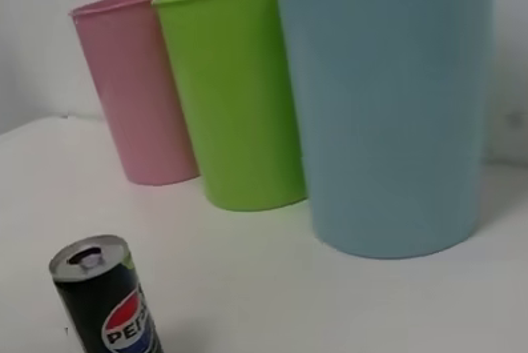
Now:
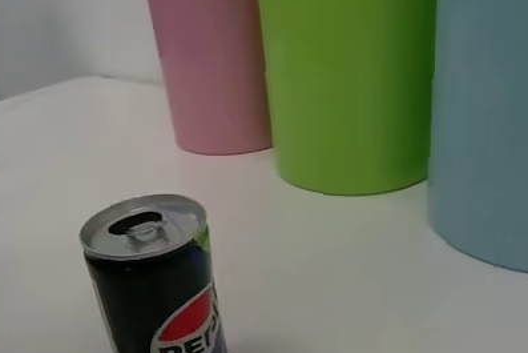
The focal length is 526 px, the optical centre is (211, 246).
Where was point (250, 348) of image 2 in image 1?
[178, 332]
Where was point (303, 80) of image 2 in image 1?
[211, 128]
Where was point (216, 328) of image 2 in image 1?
[144, 317]
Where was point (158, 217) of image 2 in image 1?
[99, 251]
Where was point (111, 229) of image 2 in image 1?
[69, 261]
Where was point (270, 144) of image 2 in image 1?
[198, 173]
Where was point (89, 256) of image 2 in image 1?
[56, 280]
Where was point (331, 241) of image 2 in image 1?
[241, 249]
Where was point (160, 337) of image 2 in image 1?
[106, 327]
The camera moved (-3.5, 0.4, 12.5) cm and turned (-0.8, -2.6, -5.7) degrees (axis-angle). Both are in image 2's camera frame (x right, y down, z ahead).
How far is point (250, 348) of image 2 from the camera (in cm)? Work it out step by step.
In image 1: (178, 332)
Lens distortion: small
Corrected for the turn = (178, 332) rotated by (0.8, 2.6, 5.7) degrees = (194, 322)
Shift in x = 194 - 250 = -56 px
Pixels from centre = 194 - 211 = -17 px
Depth = (focal length * move right - pixels from centre * move ahead) / shift = (526 * (-3.5) - (-17) * 12.5) / (-56) = (-1841 - (-212.5)) / (-56) = -1628.5 / (-56) = 29.1 cm
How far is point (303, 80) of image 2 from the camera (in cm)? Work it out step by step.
In image 1: (211, 128)
Lens distortion: small
Corrected for the turn = (211, 128) rotated by (0.8, 2.6, 5.7) degrees = (247, 122)
Shift in x = 247 - 303 = -56 px
Pixels from centre = 247 - 211 = 36 px
Depth = (focal length * move right - pixels from centre * move ahead) / shift = (526 * (-3.5) - 36 * 12.5) / (-56) = (-1841 - 450) / (-56) = -2291 / (-56) = 40.9 cm
